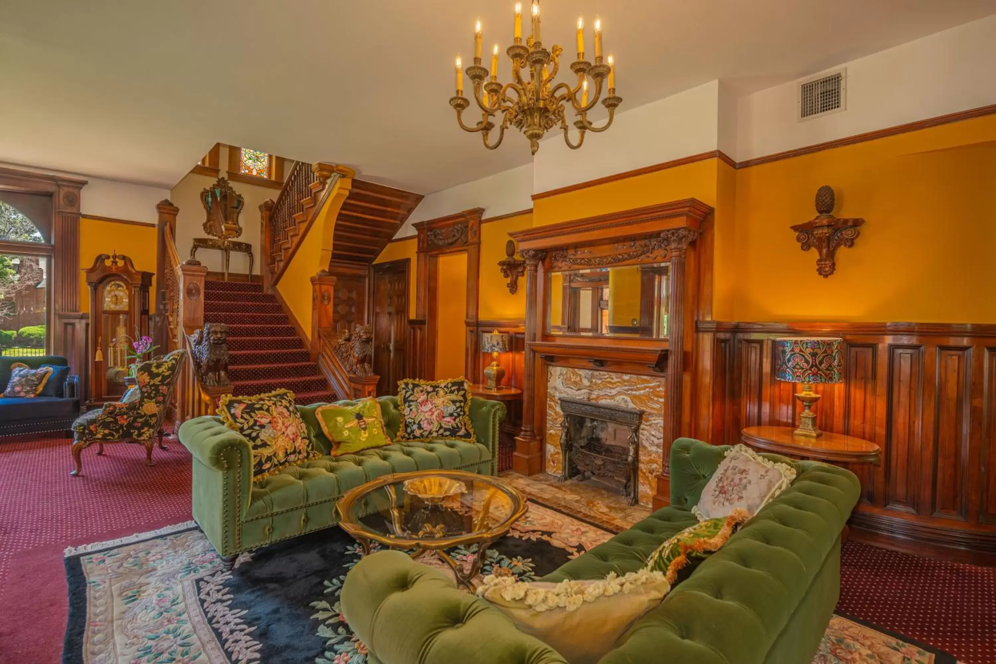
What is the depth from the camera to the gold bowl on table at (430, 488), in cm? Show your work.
Edge pixels: (403, 489), (466, 489)
True size across the line of sight ~ 35.2 cm
Size in pixels = 466 - 403 = 63 px
Focal length ~ 490 px
Depth = focal length * true size / size in pixels = 490 * 35.2 / 63 = 273.8 cm
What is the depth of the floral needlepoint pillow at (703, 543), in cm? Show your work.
Edge pixels: (658, 572), (741, 509)
True size across the line of sight ~ 29.4 cm
Size in pixels = sqrt((741 - 658)**2 + (572 - 509)**2) = 104 px
Depth = focal length * true size / size in pixels = 490 * 29.4 / 104 = 138.5 cm
